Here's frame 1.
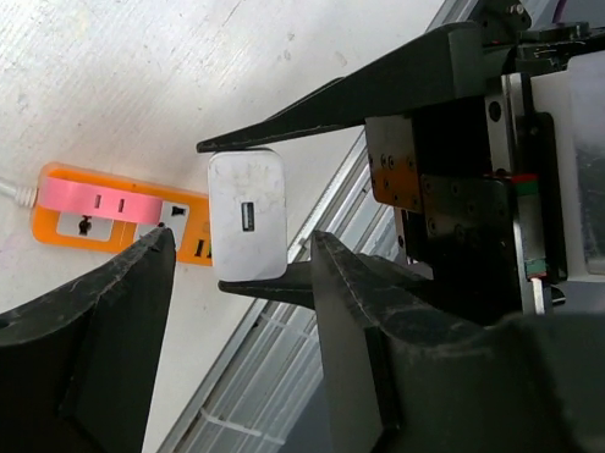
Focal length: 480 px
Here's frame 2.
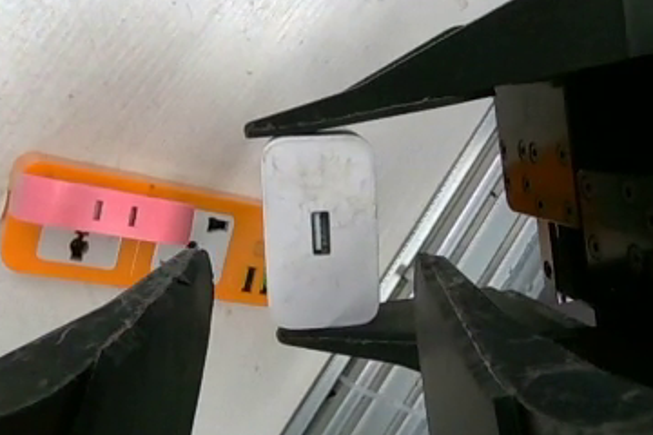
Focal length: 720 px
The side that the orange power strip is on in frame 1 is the left.
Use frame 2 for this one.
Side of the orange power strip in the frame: left.
